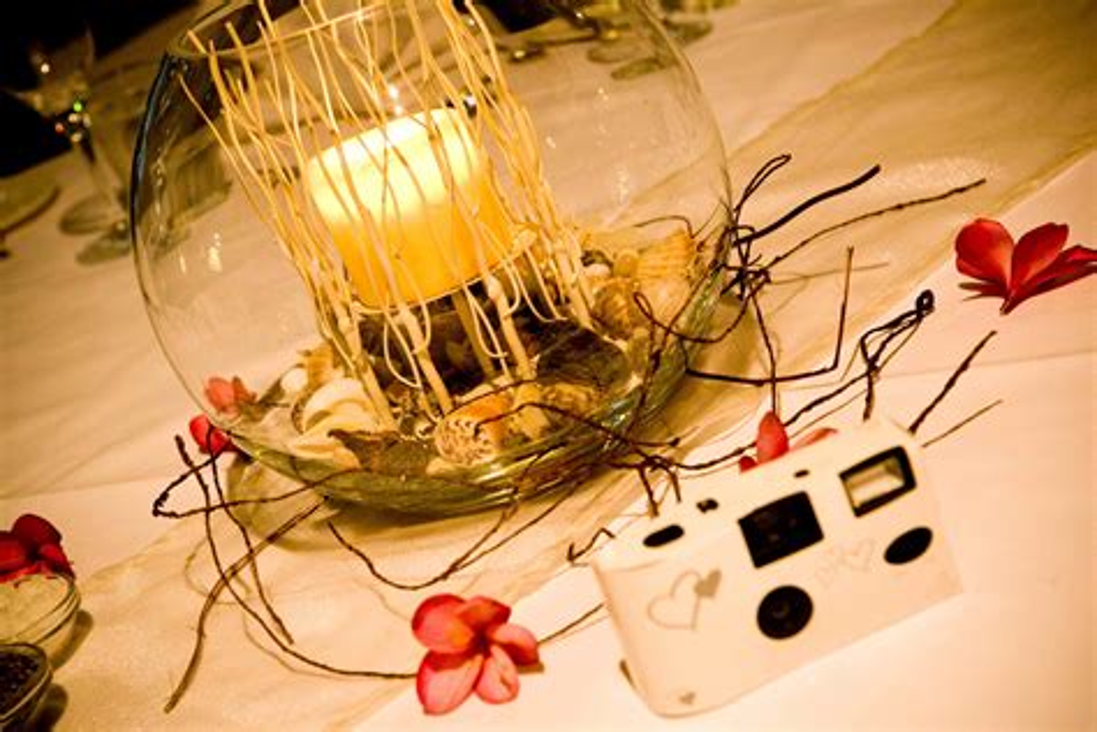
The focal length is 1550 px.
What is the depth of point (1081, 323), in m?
0.595
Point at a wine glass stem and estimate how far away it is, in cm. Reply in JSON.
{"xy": [86, 151], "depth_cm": 115.7}
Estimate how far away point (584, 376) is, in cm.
60.4
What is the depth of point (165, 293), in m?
0.712
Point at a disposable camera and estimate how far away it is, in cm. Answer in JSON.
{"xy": [776, 568], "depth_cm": 47.9}
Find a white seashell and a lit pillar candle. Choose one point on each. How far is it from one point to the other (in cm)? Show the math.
White seashell: at (475, 429), depth: about 58.9 cm
Lit pillar candle: at (408, 207), depth: about 61.4 cm
Difference across the image: about 9.1 cm
Depth difference = 61.4 - 58.9 = 2.5 cm
Distance = sqrt(difference across the image^2 + depth difference^2) = sqrt(9.1^2 + 2.5^2) = 9.4 cm
